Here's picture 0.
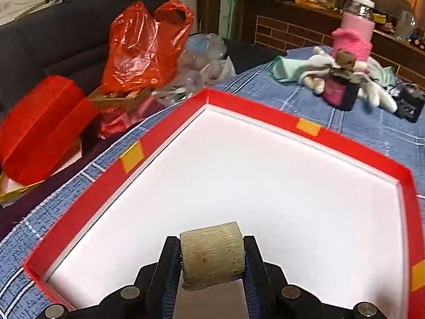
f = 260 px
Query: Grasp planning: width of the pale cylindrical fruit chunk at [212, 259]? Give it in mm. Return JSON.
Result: {"estimate_mm": 26}
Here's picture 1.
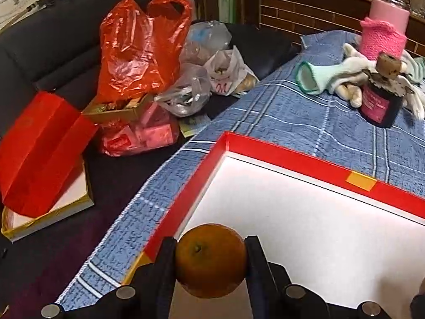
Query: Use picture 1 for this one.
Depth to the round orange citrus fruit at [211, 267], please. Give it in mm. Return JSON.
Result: {"estimate_mm": 97}
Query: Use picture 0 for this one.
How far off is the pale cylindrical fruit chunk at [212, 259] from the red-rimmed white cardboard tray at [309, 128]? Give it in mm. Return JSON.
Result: {"estimate_mm": 211}
